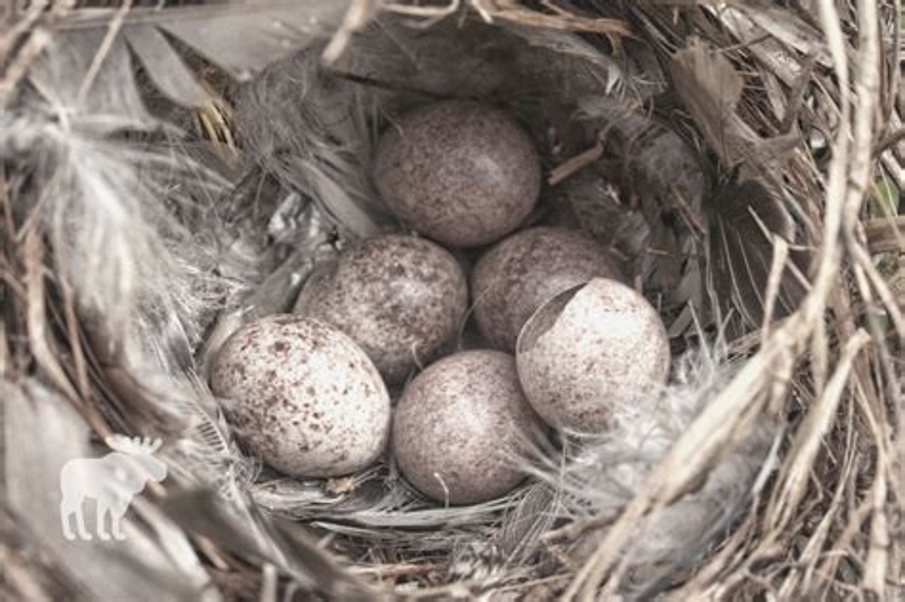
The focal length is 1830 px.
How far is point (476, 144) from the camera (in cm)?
18.1
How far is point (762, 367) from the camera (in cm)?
14.0
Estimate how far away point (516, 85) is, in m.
0.18
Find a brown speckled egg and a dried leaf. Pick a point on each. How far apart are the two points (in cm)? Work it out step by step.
Brown speckled egg: pixel (302, 396), depth ≈ 16.6 cm
Dried leaf: pixel (709, 94), depth ≈ 15.9 cm
Offset across the image ≈ 4.4 cm
Depth offset = 16.6 - 15.9 = 0.7 cm
Total distance = sqrt(offset across the image^2 + depth offset^2) = sqrt(4.4^2 + 0.7^2) = 4.5 cm
